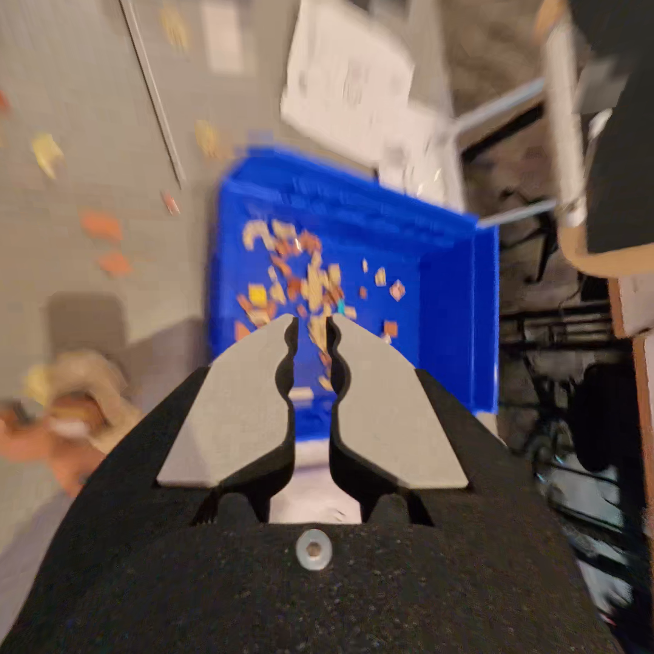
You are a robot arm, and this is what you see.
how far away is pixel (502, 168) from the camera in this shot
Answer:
~2.145 metres
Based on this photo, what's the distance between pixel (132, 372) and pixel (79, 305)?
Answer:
~0.066 metres
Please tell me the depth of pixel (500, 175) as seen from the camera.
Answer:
~2.124 metres
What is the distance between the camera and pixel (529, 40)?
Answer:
~2.552 metres
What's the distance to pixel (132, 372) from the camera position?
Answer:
~0.246 metres
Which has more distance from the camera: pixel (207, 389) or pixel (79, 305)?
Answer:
pixel (79, 305)
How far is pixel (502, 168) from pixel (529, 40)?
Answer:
~1.294 metres
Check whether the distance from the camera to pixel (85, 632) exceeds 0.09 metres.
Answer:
no
